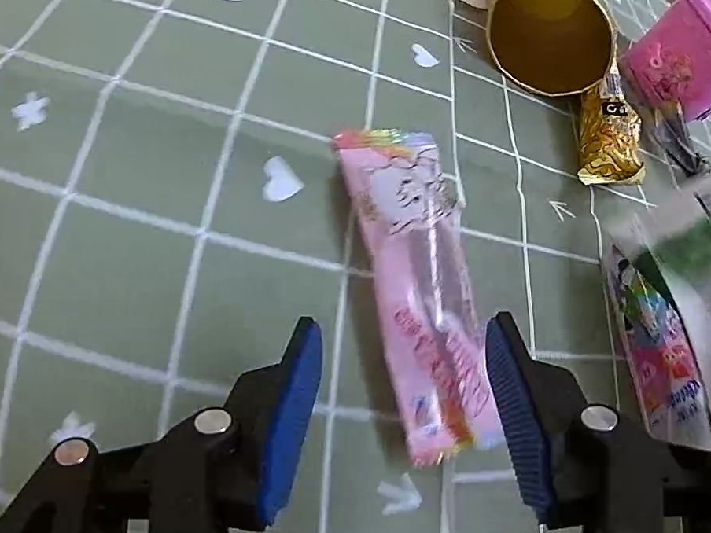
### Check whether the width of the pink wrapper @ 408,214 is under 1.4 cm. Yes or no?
No.

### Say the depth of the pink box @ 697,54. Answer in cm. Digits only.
27.4

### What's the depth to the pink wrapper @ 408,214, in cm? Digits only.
16.6

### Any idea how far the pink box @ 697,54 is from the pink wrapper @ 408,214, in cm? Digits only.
25.4

